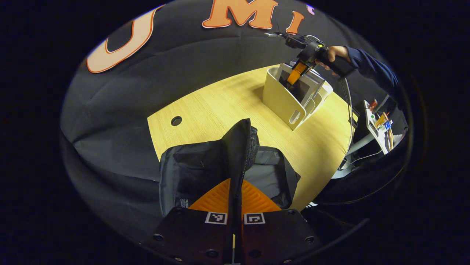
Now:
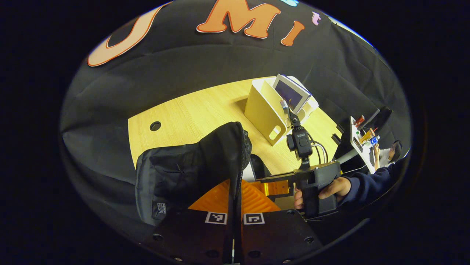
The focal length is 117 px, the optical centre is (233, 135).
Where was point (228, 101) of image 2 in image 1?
[245, 90]
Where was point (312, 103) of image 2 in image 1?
[326, 88]
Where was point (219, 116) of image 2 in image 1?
[238, 105]
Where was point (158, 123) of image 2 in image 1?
[179, 117]
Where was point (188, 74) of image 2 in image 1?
[202, 68]
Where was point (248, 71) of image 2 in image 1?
[259, 60]
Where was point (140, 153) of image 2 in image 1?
[163, 150]
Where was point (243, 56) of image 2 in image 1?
[252, 47]
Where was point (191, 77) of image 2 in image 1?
[205, 71]
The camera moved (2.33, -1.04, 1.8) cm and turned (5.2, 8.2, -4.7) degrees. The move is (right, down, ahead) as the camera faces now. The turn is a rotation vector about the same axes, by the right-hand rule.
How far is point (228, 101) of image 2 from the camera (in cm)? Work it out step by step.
Same point in image 1: (245, 90)
Lens distortion: too large to triangulate
Depth by eye ≈ 61.5 cm
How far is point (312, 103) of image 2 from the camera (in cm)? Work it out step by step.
Same point in image 1: (326, 88)
Lens distortion: too large to triangulate
Depth by eye ≈ 50.7 cm
